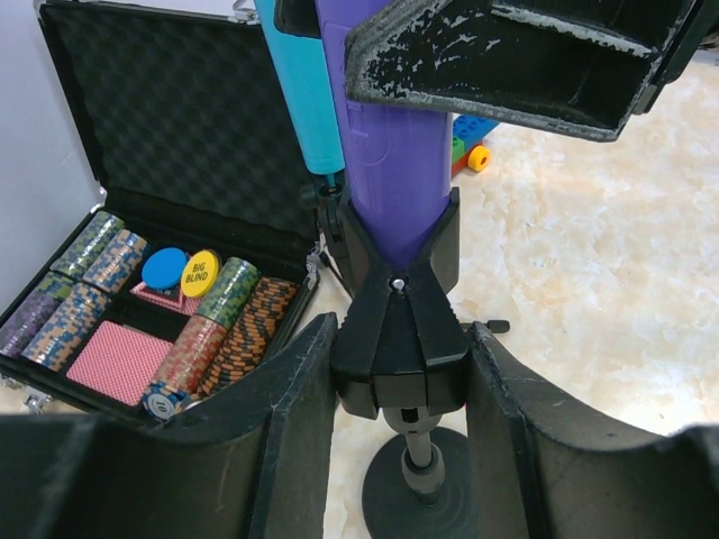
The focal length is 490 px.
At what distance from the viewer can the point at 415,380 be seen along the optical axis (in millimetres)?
120

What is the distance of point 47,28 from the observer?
48.6cm

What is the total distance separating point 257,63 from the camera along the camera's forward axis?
0.41 m

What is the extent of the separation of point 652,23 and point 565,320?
367 millimetres

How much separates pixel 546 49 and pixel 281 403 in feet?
0.34

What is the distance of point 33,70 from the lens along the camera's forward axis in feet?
1.68

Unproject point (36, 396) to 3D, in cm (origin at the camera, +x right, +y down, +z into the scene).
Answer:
(-29.9, 11.8, 47.2)

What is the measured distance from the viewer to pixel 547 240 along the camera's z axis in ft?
1.61

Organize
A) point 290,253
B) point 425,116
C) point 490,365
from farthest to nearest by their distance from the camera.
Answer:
point 290,253, point 425,116, point 490,365

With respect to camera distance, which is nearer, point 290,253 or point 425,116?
point 425,116

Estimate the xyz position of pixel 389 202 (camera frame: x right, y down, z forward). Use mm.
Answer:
(9, -20, 145)

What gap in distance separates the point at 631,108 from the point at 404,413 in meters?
0.10

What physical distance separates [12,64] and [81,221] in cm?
16.7

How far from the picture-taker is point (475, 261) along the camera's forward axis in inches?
19.49

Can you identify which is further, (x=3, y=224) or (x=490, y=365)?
(x=3, y=224)

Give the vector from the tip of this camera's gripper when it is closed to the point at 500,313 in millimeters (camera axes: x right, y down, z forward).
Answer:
(124, 23, 310)

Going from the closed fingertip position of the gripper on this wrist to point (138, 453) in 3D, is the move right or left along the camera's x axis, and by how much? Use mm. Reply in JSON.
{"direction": "left", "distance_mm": 31}

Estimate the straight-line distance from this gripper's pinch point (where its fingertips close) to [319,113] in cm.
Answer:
19.9

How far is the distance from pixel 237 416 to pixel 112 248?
521mm

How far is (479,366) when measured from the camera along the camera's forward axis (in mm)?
107

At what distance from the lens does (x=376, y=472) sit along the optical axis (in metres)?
0.40

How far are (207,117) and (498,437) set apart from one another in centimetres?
46.2

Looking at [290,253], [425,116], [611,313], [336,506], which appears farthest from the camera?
[290,253]

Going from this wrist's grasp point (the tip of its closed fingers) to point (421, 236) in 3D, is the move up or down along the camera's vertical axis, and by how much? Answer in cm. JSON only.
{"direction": "up", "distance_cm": 3.0}

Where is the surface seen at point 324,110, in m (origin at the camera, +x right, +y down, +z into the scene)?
(-0.022, -0.099, 0.305)

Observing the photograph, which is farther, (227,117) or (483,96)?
(227,117)

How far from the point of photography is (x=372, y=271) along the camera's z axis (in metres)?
0.15
